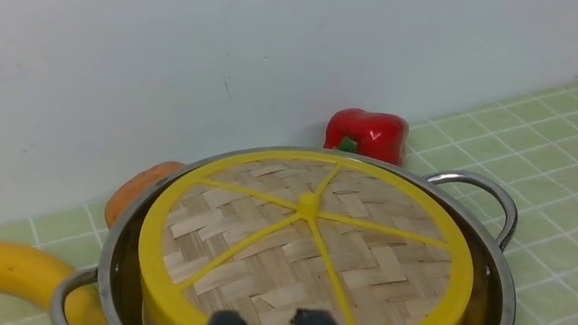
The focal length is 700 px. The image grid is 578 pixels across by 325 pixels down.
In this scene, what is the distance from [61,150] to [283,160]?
7.63 inches

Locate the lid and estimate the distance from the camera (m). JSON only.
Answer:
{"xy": [308, 250], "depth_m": 0.425}

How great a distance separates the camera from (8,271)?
19.46 inches

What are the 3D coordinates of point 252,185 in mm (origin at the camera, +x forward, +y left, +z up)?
(478, 25, -16)

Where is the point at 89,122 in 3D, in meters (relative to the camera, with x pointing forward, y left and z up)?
(0.571, 0.164, 0.033)

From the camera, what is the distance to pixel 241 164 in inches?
20.08

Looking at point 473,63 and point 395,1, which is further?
point 473,63

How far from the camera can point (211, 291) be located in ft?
1.326

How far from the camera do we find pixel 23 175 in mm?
569

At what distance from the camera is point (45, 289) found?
0.484 meters

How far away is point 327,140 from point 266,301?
0.285 meters

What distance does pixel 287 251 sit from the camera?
1.386 feet

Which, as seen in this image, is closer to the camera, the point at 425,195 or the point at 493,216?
the point at 425,195

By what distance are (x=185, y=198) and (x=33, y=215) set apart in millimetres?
194

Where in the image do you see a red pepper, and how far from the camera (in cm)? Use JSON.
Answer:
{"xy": [366, 134], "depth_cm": 62.3}

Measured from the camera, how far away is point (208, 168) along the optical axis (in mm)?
508

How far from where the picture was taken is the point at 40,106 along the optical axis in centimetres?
54.3

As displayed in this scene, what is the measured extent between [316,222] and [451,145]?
315mm

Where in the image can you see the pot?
[478, 265]

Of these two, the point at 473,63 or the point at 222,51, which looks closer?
the point at 222,51
